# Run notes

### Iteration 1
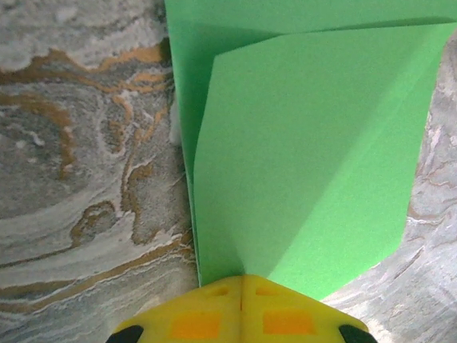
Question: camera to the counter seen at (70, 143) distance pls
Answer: 5.4 cm

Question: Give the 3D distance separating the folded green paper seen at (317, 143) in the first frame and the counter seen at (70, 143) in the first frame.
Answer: 6.2 cm


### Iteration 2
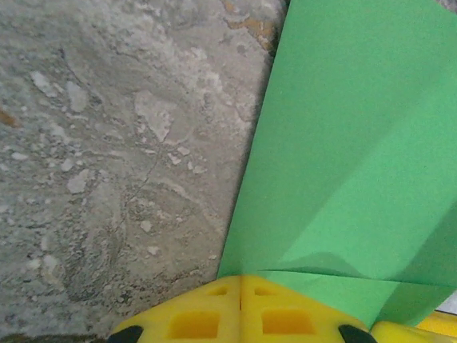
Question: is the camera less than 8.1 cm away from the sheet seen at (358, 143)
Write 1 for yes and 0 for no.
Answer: 0

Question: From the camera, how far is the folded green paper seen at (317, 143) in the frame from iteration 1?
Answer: 8.7 cm

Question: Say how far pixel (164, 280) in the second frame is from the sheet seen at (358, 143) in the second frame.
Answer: 7.3 cm

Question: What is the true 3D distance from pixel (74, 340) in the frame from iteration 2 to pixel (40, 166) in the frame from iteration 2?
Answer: 4.2 cm

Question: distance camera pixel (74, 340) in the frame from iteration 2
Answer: 7.3 cm

